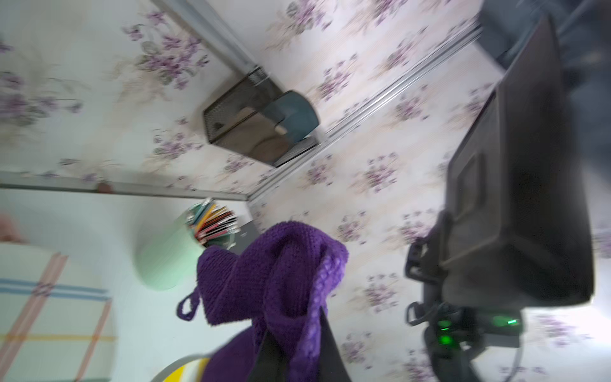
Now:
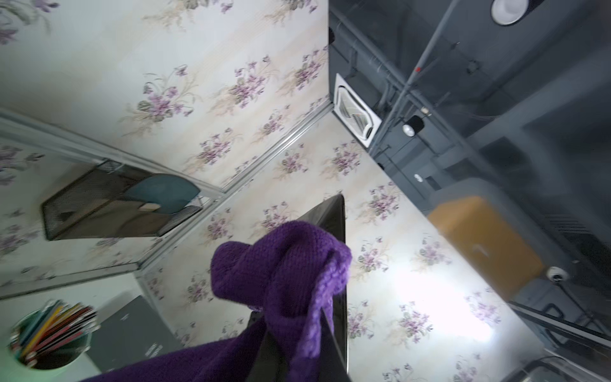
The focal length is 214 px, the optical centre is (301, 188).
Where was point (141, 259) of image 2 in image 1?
[249, 192]
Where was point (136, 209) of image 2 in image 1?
[272, 129]
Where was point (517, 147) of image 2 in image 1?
out of view
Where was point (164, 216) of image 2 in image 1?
[287, 144]
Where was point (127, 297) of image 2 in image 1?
[244, 219]
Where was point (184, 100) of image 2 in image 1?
[327, 6]
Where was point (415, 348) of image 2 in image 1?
[557, 353]
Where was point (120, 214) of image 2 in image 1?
[259, 130]
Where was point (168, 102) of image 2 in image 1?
[313, 7]
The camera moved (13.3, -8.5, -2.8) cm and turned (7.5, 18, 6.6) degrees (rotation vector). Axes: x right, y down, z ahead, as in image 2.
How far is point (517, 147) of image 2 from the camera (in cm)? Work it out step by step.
In image 1: out of view, so can't triangulate
Depth ~ 193.4 cm
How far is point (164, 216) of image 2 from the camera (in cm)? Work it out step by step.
In image 1: (287, 144)
Lens distortion: small
With the camera's turn undone = (287, 144) rotated by (-7.5, -18, -6.6) degrees = (213, 177)
Parallax in x = 213 - 164 = 49 px
Pixels from centre = 213 - 301 = -88 px
Depth = (focal length * move right - pixels from centre * move ahead) / parallax = (214 * 13.3 - (-88) * (-2.8)) / 49 = (2846.2 - 246.4) / 49 = 2599.8 / 49 = 53.1 cm
